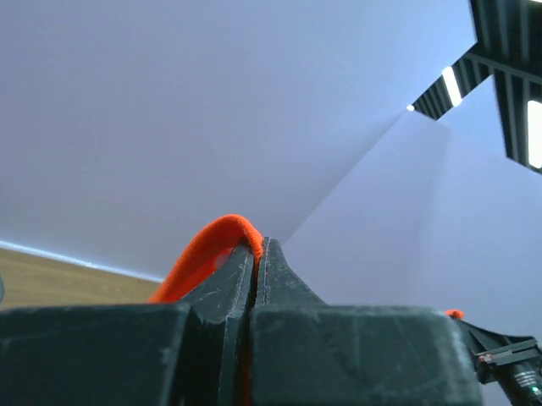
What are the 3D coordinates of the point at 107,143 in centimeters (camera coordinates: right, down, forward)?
(-36.7, -14.3, 73.0)

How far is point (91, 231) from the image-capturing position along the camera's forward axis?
33.40 inches

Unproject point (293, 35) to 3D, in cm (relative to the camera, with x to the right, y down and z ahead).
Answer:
(4.6, -39.7, 75.6)

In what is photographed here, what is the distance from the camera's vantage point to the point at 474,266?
831 millimetres

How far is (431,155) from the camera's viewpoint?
38.77 inches

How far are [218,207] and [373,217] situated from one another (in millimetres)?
488

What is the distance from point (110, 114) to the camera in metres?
0.694

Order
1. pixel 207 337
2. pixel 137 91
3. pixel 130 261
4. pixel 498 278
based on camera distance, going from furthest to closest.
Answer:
pixel 130 261 > pixel 498 278 > pixel 137 91 > pixel 207 337

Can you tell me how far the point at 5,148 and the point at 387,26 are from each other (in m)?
0.916

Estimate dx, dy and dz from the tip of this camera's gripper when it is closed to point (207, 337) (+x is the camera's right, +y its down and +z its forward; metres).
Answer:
(-0.003, 0.002, -0.103)

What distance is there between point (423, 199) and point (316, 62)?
496 millimetres

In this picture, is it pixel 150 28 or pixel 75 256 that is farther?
pixel 75 256

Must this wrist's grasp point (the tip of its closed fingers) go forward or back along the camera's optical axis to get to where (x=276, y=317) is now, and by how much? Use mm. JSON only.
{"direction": "back", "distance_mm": 116}

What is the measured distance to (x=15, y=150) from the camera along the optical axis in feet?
2.153

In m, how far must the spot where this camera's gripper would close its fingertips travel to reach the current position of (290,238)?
1.095

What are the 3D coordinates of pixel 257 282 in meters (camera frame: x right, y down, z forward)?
(-0.004, 0.021, 0.093)

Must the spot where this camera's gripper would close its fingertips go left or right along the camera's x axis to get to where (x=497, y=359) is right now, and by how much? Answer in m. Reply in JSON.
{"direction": "right", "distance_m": 0.337}

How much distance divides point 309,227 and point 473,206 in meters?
0.523

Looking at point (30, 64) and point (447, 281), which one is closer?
point (30, 64)

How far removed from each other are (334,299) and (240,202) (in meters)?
0.429

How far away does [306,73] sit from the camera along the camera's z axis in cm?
83.4

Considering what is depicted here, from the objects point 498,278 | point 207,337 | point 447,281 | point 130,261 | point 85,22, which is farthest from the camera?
point 130,261

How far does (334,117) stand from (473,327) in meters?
0.645

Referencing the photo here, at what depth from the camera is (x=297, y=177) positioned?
1.061 m

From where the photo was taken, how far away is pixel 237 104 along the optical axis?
0.807m

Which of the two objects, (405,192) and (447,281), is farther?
(405,192)

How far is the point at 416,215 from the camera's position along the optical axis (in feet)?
3.180
